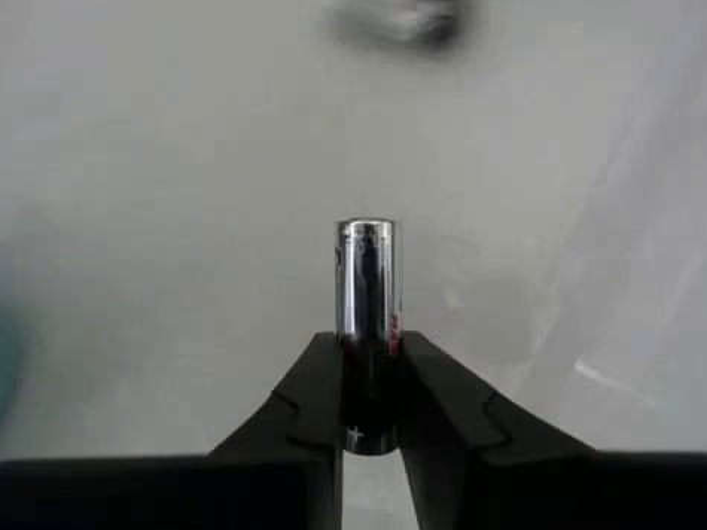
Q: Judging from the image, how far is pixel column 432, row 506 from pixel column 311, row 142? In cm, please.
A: 14.5 cm.
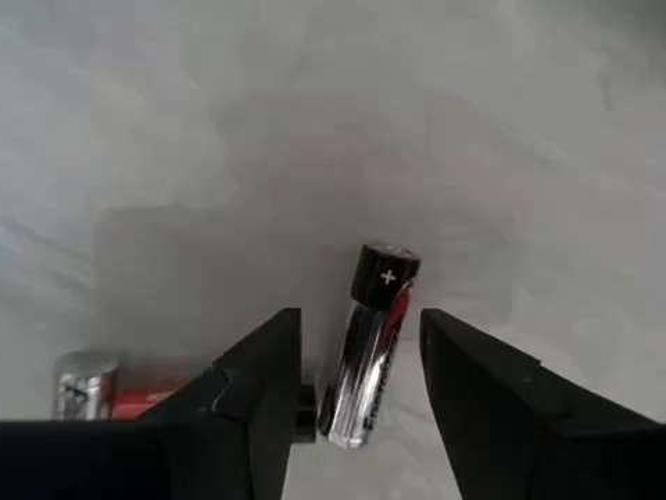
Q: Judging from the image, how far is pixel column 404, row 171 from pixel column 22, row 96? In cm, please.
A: 9.5 cm.
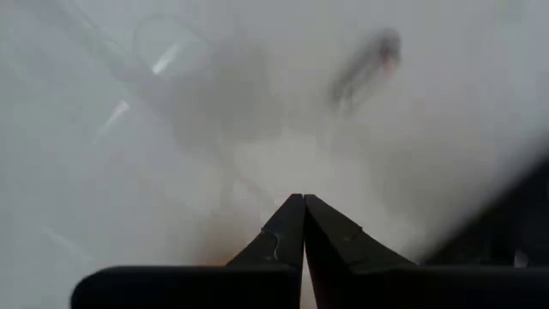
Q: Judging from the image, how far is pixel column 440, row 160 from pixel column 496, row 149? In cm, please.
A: 4.4 cm.
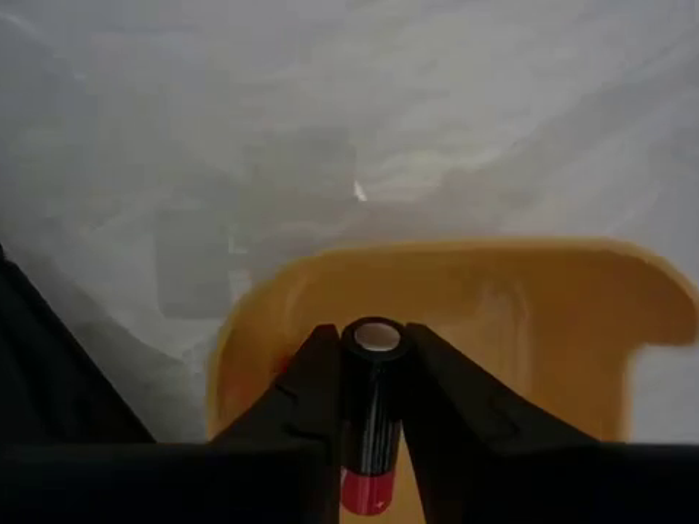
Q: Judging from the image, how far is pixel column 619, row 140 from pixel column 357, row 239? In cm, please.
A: 9.6 cm.
